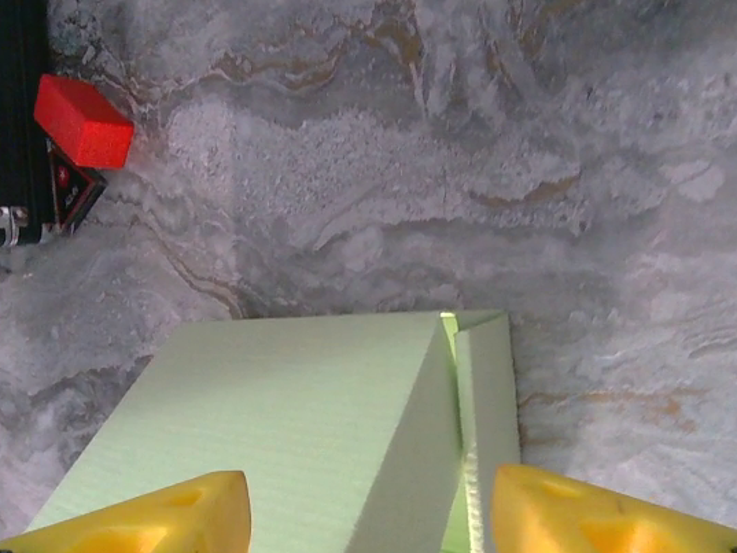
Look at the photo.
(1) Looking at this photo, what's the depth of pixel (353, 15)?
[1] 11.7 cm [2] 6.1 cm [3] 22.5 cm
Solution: [3]
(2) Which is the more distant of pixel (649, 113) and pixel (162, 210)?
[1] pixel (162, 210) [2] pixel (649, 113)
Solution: [1]
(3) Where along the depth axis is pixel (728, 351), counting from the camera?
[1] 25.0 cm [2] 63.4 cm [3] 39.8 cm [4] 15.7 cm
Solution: [4]
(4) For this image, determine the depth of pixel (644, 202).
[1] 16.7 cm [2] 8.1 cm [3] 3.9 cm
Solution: [1]
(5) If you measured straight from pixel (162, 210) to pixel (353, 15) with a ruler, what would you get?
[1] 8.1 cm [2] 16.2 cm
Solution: [2]
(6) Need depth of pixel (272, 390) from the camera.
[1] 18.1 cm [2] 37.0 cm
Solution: [1]
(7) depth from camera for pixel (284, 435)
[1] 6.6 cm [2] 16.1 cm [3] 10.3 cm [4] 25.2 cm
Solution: [2]
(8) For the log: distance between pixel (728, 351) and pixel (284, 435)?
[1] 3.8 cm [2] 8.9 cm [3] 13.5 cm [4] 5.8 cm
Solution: [3]
